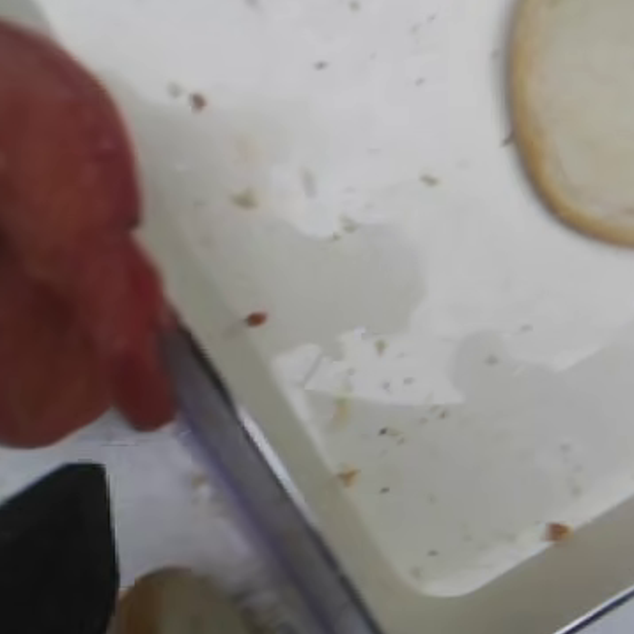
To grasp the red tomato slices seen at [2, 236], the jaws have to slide left.
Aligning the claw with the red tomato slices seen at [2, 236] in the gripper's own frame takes 8.0 cm left and 2.4 cm up.
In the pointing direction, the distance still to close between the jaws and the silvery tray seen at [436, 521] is 10.1 cm.
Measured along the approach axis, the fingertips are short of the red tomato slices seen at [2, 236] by 5.9 cm.
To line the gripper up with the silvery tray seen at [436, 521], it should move 0.4 cm right and 7.0 cm down.
